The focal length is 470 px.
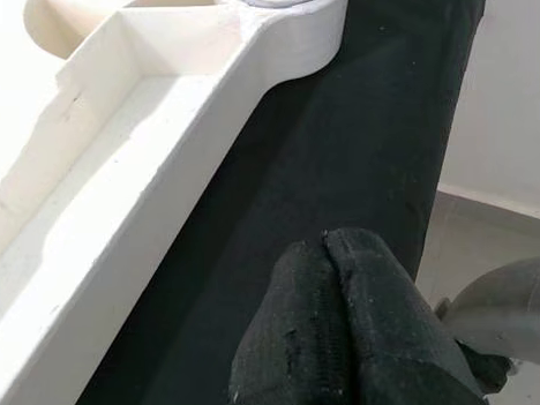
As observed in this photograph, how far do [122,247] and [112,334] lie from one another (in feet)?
0.116

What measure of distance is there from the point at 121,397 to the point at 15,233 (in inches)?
3.13

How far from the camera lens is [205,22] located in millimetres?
208

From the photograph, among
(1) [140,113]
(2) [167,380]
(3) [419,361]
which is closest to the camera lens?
(3) [419,361]

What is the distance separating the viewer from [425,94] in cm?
22.2

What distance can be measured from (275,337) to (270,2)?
0.554 ft

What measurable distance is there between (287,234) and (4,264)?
4.33 inches

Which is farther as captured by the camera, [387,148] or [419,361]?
[387,148]

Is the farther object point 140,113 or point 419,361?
point 140,113

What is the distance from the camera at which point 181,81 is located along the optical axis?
23.2cm

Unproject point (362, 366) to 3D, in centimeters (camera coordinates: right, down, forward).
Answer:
(1.2, 2.2, 6.2)

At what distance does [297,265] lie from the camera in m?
0.081

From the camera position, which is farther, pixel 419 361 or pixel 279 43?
pixel 279 43

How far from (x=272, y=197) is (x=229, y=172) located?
25mm

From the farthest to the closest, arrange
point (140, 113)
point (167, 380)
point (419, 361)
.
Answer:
point (140, 113) > point (167, 380) > point (419, 361)

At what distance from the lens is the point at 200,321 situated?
0.567ft

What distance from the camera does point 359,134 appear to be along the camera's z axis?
8.27 inches

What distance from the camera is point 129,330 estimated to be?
6.93 inches

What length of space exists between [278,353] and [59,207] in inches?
6.43

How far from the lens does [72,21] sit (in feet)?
0.794

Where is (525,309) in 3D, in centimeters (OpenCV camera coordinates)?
(23.9, 10.0, 42.5)

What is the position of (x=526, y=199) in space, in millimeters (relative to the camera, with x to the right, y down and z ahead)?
(452, -6, 802)

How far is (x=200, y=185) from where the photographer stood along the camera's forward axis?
0.195 metres
